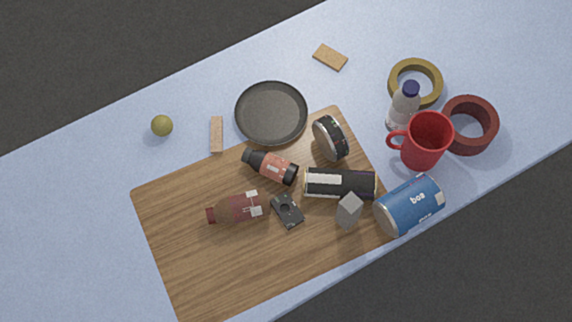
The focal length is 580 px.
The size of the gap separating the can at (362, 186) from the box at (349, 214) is 12 millimetres.
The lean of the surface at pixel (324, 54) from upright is 90 degrees.
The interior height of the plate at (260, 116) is 10 millimetres.
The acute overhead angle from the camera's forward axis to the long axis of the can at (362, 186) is 86 degrees.
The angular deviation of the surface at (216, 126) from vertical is 89 degrees.
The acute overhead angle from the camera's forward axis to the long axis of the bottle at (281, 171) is 64 degrees.
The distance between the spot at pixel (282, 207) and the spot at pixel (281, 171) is 67 millimetres.
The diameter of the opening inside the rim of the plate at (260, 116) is 141 millimetres.
